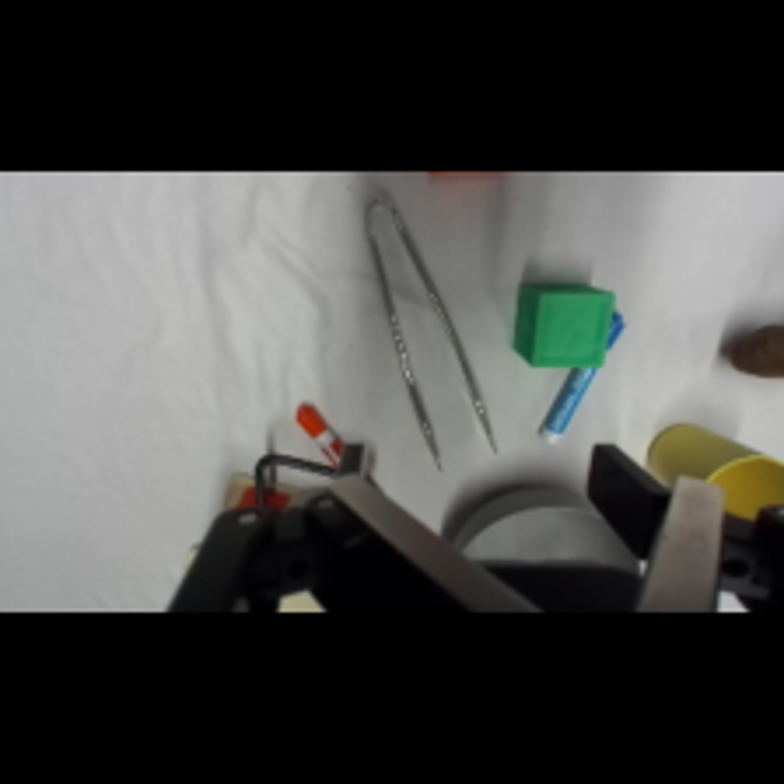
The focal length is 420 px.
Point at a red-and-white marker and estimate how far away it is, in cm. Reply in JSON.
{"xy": [313, 421], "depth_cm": 37.9}
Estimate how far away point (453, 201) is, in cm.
32.7
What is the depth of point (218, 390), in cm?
37.8
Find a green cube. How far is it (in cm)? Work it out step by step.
Pixel: (558, 323)
Edge pixels: (560, 364), (568, 288)
Span in the image = sqrt((568 - 560)^2 + (364 - 288)^2) = 76 px
Actual span ≈ 5.7 cm
Depth = focal length * actual span / span in the image = 420 * 5.7 / 76 = 31.5 cm
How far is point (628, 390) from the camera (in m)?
0.382
